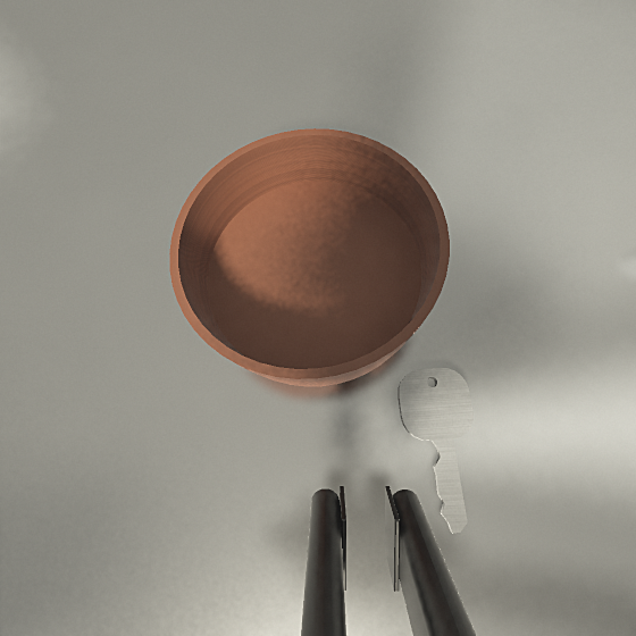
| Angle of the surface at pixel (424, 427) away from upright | 90° |
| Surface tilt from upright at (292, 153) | 3° |
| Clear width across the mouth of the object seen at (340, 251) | 9.6 centimetres |
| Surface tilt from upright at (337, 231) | 90° |
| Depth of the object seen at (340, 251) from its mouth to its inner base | 2.6 centimetres |
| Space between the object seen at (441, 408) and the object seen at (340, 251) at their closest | 0.9 centimetres |
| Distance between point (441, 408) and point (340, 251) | 7.6 centimetres |
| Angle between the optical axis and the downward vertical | 19° |
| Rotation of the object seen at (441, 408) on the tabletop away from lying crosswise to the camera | 86° |
